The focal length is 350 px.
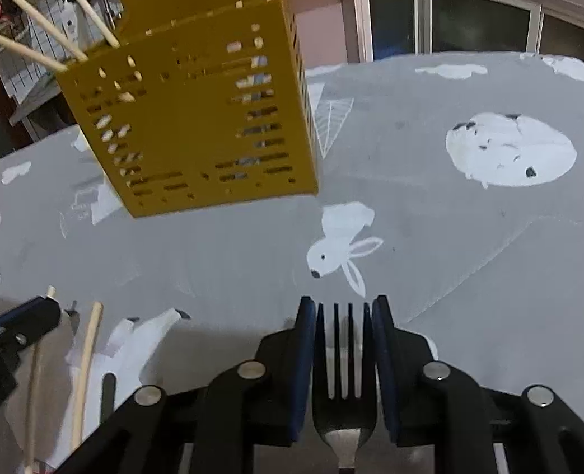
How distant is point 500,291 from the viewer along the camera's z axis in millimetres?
151

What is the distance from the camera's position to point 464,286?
159 mm

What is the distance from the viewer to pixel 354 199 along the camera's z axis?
0.703 feet

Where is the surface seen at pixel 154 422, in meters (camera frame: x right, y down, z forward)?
(-0.029, 0.038, 0.060)

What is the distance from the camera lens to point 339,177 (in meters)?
0.231

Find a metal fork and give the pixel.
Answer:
[344,385]

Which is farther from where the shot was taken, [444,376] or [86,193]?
[86,193]

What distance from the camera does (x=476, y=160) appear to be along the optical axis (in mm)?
214

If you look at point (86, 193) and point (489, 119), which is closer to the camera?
point (489, 119)

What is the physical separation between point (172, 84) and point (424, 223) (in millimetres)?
167

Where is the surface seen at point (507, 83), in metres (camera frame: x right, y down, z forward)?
(0.215, -0.156, 0.274)

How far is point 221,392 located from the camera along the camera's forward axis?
69 millimetres

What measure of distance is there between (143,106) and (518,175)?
249 mm

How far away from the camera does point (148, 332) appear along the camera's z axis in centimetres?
18.2

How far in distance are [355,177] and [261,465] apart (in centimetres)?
18.2

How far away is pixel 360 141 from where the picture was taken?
25.1 centimetres

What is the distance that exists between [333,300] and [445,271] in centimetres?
6.0

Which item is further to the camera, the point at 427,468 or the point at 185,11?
the point at 185,11
